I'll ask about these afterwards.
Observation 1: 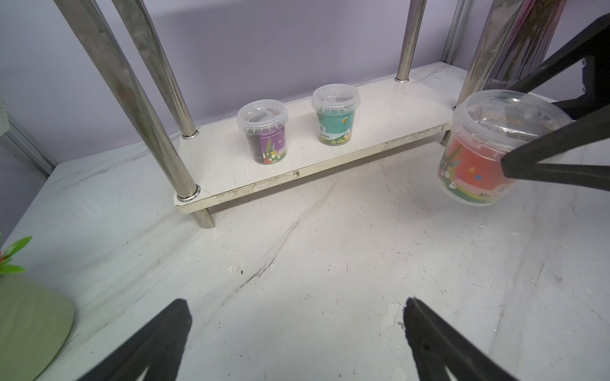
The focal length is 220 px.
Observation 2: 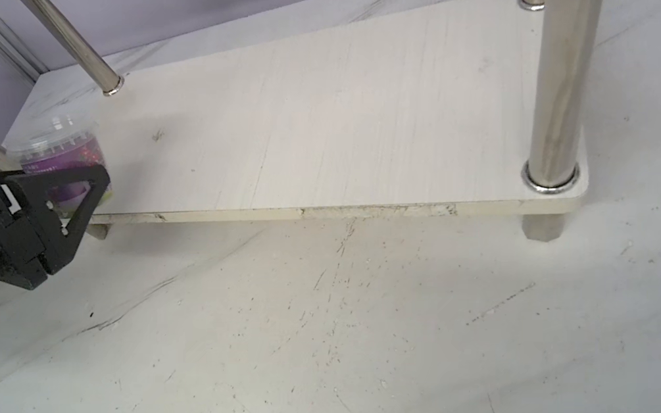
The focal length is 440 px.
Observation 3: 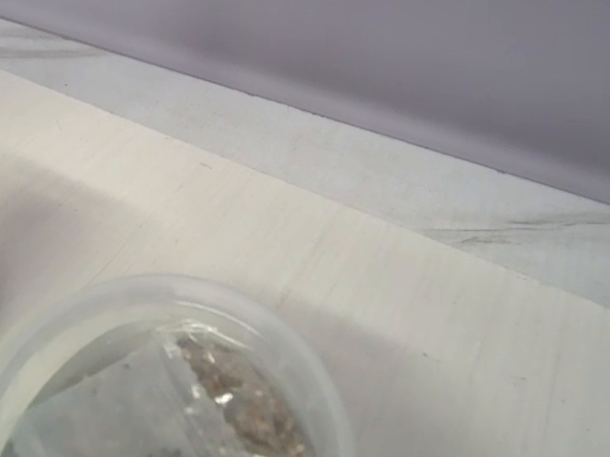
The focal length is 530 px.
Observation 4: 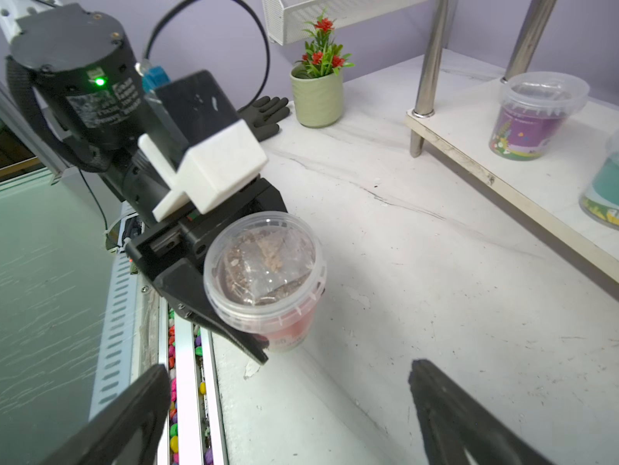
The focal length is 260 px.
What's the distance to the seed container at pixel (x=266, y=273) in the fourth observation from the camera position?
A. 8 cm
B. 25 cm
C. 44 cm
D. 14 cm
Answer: D
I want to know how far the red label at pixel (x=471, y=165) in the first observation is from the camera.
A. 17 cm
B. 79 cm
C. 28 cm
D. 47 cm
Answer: A
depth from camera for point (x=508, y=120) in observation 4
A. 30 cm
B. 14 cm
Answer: A
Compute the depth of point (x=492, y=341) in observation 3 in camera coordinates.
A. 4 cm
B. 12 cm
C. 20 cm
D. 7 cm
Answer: C
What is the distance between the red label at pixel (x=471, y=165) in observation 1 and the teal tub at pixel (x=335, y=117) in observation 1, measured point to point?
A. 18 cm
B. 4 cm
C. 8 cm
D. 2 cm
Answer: A
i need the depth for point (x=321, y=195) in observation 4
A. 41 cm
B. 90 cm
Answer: A
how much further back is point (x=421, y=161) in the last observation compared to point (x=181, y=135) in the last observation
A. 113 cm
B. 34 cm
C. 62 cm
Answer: B
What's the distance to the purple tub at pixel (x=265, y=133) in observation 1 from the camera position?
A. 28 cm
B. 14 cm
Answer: A
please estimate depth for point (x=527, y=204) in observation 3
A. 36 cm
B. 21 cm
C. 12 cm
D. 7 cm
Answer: A
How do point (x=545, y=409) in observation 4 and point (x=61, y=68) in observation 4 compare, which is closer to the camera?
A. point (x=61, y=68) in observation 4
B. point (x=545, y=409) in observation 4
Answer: A
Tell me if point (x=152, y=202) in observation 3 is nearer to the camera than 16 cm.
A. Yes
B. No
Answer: B
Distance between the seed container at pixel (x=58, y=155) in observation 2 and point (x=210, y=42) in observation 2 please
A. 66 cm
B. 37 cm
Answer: B
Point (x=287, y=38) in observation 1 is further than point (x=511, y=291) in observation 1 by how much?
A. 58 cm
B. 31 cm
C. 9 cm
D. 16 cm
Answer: B
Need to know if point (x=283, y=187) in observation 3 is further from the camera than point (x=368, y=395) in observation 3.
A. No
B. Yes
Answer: B
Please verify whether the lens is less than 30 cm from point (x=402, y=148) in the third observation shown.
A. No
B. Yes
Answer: A
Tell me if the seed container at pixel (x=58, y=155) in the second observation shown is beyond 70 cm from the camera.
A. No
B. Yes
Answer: A
